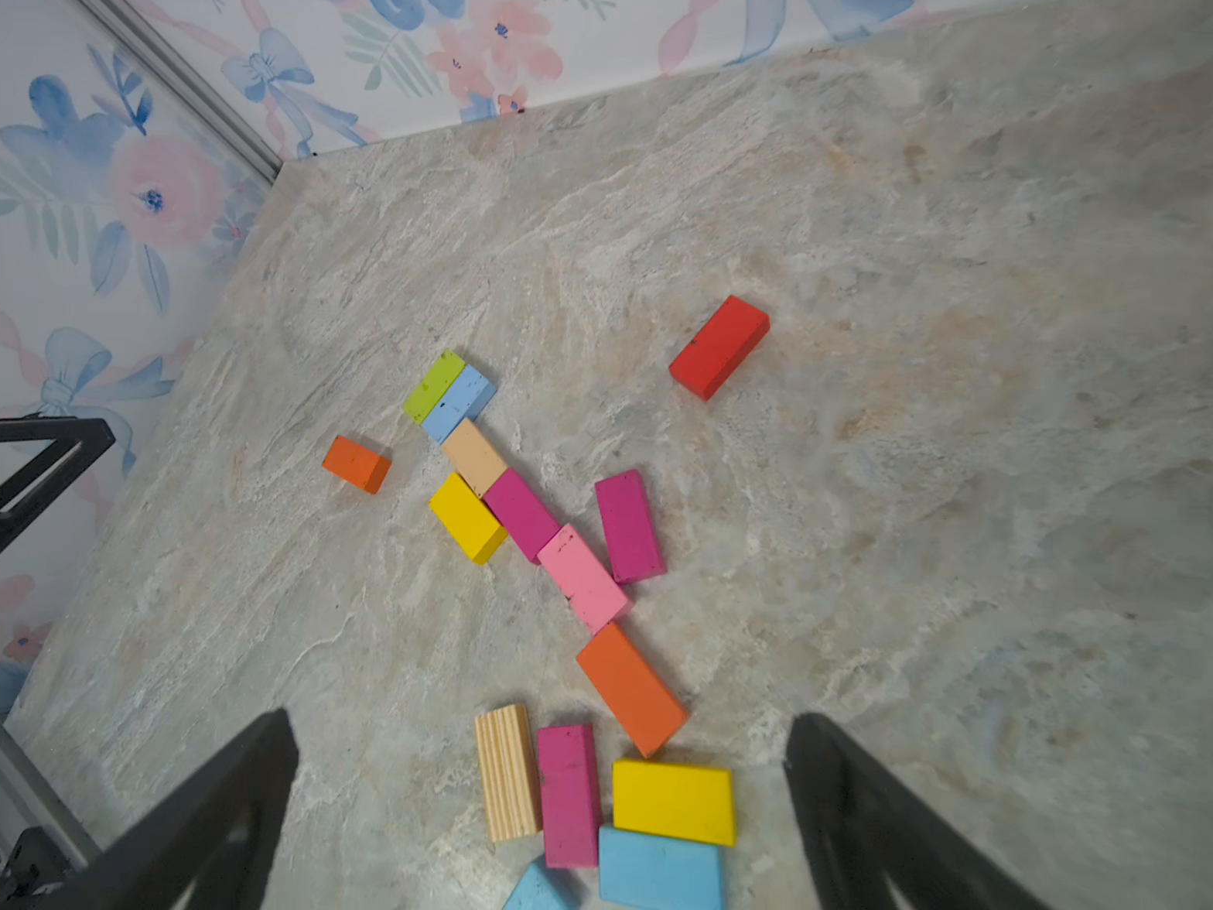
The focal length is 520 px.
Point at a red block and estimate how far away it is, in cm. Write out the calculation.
Location: (720, 347)
Opposite edges: (685, 387), (754, 307)
Size in the image = √((754 − 685)² + (387 − 307)²) = 106 px
Physical size ≈ 6.7 cm
Distance from the camera = focal length × physical size ÷ size in the image = 520 × 6.7 ÷ 106 = 32.9 cm
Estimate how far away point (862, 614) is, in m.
0.27
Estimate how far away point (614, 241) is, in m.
0.43
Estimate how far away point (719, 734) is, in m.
0.27
